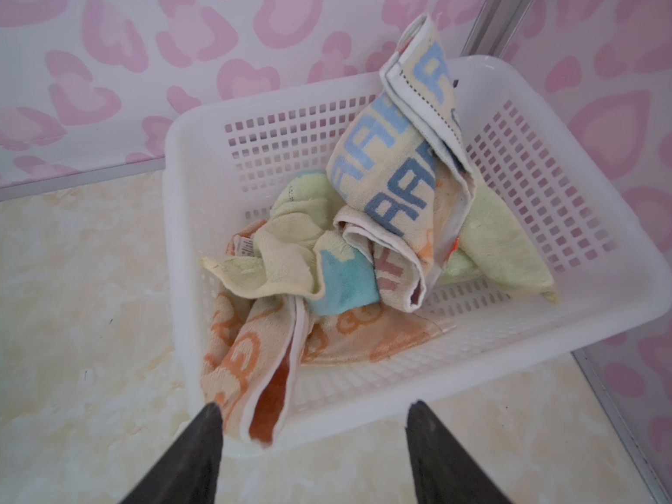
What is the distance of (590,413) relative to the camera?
11.44 inches

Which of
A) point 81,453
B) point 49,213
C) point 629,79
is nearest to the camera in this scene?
point 81,453

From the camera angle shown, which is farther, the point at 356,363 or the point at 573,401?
the point at 573,401

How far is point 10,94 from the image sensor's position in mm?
263

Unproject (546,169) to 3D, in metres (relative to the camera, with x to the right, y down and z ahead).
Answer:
(0.195, -0.072, 0.290)

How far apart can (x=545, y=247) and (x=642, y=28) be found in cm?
17.9

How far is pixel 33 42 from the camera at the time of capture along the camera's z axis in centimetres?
24.0

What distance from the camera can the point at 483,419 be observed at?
0.914 feet

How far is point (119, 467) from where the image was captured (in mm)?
230

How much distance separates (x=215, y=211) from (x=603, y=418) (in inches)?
15.80

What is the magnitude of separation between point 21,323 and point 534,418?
50.0 centimetres

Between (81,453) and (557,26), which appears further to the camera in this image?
(557,26)

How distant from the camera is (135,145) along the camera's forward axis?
353mm

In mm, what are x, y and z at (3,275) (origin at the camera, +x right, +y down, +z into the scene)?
(-351, 23, 279)

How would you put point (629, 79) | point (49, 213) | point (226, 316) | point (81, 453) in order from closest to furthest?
point (226, 316) → point (81, 453) → point (629, 79) → point (49, 213)

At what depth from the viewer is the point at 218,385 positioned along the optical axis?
6.31 inches

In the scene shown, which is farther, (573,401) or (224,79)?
(224,79)

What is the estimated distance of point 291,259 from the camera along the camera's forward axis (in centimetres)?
20.4

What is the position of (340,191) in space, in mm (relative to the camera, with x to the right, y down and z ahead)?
(3, -54, 282)

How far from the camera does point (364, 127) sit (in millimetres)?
274

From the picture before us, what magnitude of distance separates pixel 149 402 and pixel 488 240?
0.346m

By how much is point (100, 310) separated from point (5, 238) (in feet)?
0.487

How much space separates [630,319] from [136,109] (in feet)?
1.584
